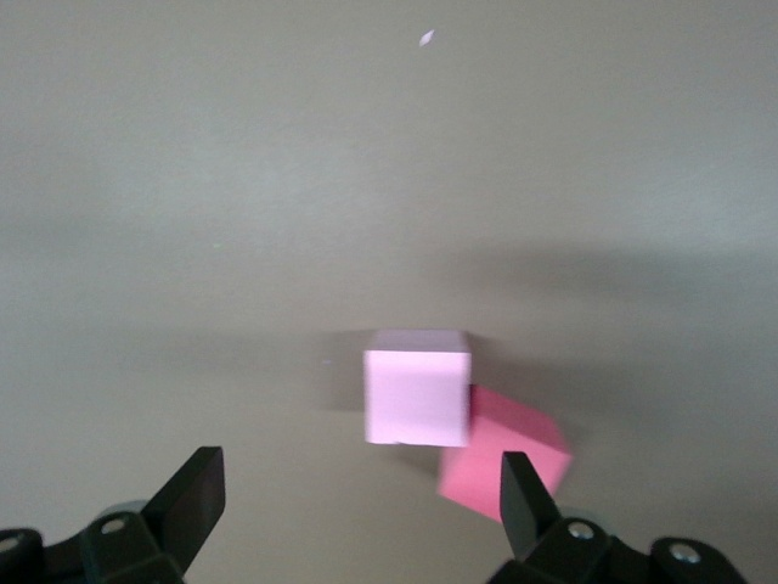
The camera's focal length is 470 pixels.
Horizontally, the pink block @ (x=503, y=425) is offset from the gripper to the right.
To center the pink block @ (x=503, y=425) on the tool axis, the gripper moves 8cm right and 3cm down.
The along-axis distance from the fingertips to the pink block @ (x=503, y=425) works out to 12cm.
